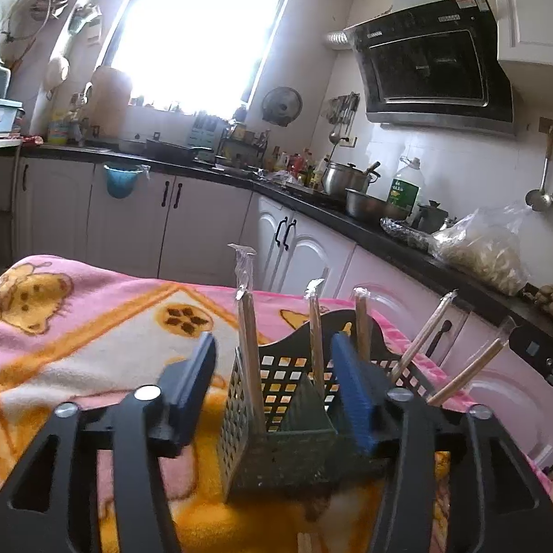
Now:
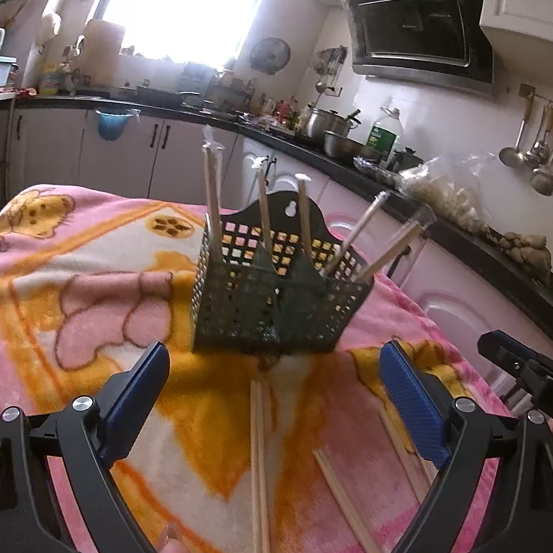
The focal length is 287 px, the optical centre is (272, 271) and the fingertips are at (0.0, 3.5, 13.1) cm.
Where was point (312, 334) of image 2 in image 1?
[365, 468]
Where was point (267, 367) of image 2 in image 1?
[316, 515]
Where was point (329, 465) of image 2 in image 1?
out of view
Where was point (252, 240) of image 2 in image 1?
[295, 372]
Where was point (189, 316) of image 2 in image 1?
[216, 455]
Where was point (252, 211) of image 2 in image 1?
[299, 339]
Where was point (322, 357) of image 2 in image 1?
[375, 487]
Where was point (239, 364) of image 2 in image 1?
[283, 515]
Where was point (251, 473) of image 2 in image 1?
out of view
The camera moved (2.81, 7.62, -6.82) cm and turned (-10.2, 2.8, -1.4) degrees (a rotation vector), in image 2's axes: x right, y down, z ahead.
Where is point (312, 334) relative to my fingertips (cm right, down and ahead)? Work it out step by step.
Match in image 1: (365, 468)
Lens distortion: too large to triangulate
Estimated depth ≈ 31.9 cm
Right of the camera ≈ 4.5 cm
Down from the camera ≈ 7.2 cm
From the fingertips = (right, down, depth) − fingertips = (4.5, 7.2, 31.9) − (0.0, 3.5, 13.1) = (4.5, 3.7, 18.8) cm
Would the fingertips close on that exact spot? no
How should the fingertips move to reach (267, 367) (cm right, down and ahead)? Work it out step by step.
Match in image 1: (316, 515)
Lens distortion: too large to triangulate
Estimated depth ≈ 28.1 cm
Right of the camera ≈ -0.5 cm
Down from the camera ≈ 9.8 cm
From the fingertips = (right, down, depth) − fingertips = (-0.5, 9.8, 28.1) − (0.0, 3.5, 13.1) = (-0.5, 6.3, 15.0) cm
Would the fingertips close on that exact spot? no
